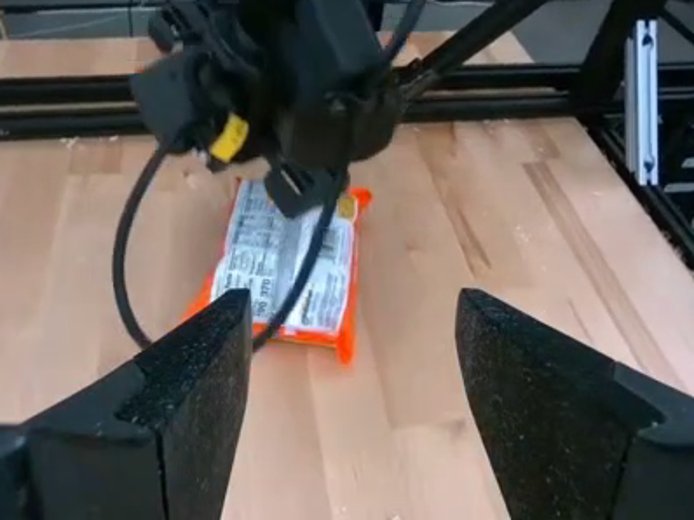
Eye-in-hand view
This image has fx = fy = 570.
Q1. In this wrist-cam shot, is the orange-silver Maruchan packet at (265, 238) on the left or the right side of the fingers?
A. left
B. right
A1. A

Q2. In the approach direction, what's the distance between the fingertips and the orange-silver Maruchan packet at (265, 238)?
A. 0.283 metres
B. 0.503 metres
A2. A

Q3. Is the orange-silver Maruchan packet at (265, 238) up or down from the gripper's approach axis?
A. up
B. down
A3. B

